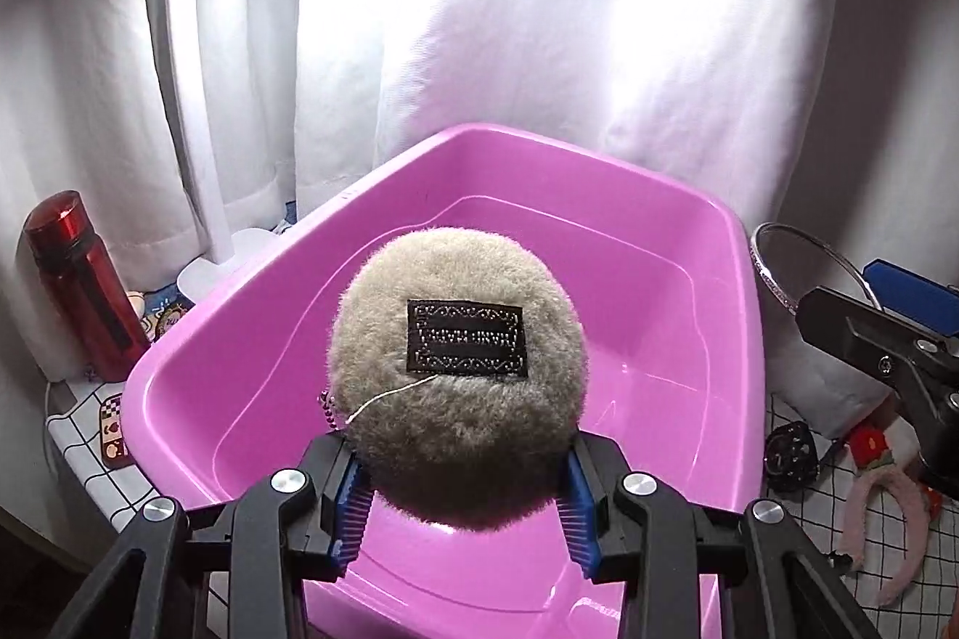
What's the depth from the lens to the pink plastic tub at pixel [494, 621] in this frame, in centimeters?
It's roughly 23.8 centimeters from the lens.
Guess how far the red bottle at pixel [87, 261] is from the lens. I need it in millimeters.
Somewhere near 282 millimeters.
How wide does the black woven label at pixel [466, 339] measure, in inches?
0.6 inches
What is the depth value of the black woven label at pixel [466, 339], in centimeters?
8.7 centimeters or so.
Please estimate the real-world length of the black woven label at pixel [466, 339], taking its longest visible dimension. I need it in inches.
0.9 inches or so.
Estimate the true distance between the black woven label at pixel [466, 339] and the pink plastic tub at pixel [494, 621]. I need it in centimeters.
Best guess: 26.4 centimeters.
